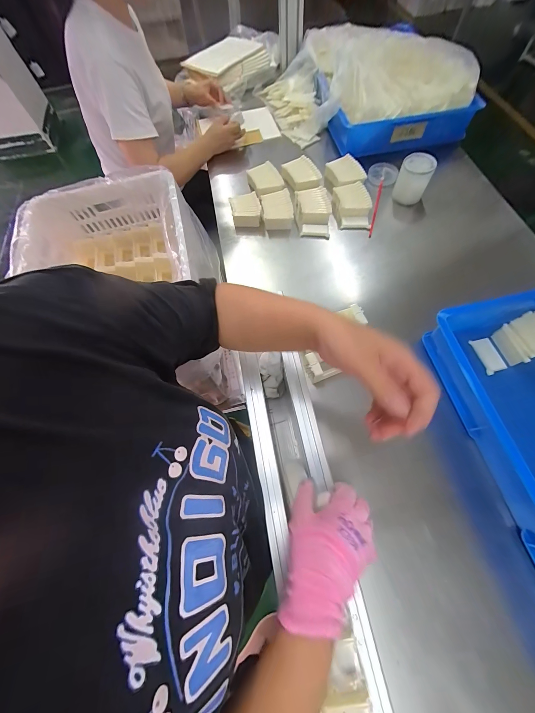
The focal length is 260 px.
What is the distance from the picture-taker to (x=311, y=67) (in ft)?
3.19

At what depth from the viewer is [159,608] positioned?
180 millimetres

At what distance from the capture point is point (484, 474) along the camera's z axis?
0.48 m

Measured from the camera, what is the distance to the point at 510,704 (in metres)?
0.37

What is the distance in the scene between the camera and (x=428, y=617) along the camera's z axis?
41.1 cm

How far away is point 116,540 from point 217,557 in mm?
90

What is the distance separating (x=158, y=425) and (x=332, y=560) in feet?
0.68

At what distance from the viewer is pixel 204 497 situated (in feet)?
0.77

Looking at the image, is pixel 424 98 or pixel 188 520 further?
pixel 424 98

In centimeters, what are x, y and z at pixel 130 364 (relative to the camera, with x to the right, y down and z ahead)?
(-10.8, 0.6, 20.7)

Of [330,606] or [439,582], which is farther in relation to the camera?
[439,582]

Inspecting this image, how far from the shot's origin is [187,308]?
0.899 ft

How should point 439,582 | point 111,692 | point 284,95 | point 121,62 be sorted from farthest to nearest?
point 284,95
point 121,62
point 439,582
point 111,692

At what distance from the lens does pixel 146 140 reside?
76.6cm

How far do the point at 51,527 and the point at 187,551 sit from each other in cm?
9.8

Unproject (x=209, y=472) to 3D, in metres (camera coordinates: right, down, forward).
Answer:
(-0.054, 0.107, 0.244)

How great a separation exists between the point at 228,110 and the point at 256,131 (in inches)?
4.93

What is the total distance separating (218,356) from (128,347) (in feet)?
1.07

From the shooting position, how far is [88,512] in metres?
0.17

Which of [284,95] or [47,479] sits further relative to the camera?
[284,95]

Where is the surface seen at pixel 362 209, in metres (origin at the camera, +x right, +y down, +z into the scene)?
(0.261, -0.403, 0.723)

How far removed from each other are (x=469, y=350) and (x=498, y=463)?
0.22 m

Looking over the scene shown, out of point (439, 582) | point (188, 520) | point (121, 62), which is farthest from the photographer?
point (121, 62)
